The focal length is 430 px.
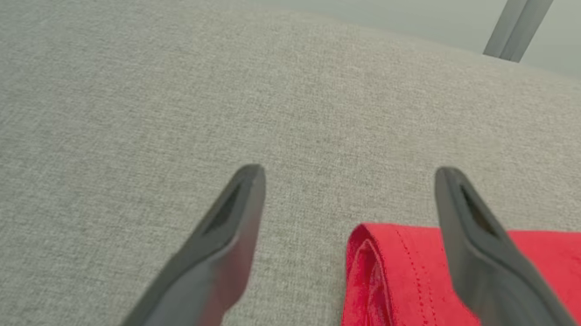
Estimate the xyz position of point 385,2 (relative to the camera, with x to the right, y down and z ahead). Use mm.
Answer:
(154, -262, 678)

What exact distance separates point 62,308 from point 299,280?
9.0 cm

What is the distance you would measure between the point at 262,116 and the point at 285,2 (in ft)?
1.654

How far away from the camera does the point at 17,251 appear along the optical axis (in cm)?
17.8

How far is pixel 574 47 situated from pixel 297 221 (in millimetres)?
716

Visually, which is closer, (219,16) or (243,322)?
(243,322)

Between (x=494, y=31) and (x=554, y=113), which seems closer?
(x=554, y=113)

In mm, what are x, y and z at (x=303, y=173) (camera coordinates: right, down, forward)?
(7, 6, 227)

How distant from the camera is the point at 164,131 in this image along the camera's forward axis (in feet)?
0.777

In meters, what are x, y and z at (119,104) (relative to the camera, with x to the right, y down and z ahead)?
(-0.096, -0.033, 0.249)

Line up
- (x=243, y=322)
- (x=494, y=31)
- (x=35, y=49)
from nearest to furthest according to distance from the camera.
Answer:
(x=243, y=322), (x=35, y=49), (x=494, y=31)

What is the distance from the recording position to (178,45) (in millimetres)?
308

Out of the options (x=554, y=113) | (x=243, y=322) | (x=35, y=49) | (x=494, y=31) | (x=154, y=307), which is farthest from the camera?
(x=494, y=31)

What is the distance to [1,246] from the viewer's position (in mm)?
179

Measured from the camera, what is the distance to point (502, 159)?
26.1 cm

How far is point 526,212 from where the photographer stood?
0.228 metres

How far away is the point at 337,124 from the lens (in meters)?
0.262

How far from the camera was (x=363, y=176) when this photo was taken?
0.232m

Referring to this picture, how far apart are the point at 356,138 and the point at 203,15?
18.5 centimetres

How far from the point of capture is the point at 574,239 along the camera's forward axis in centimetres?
20.2

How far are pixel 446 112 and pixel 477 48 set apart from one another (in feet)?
1.600

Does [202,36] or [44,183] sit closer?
[44,183]

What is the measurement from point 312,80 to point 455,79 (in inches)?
5.06
